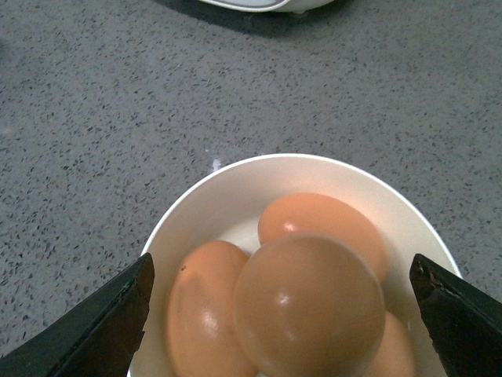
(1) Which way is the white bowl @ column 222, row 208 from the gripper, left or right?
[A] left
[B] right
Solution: [A]
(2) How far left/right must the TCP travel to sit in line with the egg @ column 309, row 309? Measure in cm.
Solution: right by 0.6 centimeters
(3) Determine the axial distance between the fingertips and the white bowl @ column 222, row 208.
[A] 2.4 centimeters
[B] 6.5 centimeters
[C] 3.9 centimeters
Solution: [C]
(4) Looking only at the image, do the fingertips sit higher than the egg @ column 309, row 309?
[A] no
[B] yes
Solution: [B]
